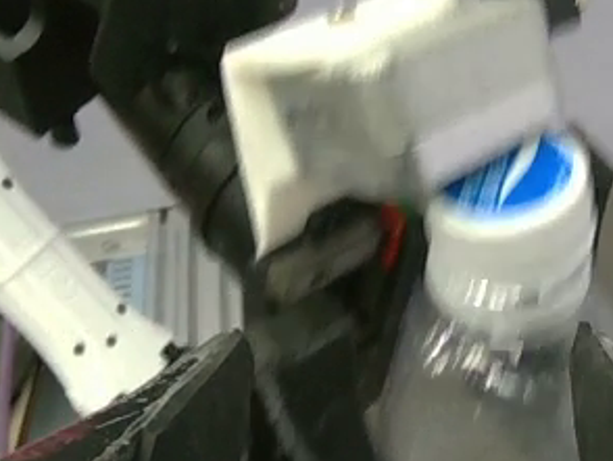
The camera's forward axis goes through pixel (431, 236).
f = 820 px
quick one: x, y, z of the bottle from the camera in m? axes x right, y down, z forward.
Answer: [0.009, 0.039, 0.170]
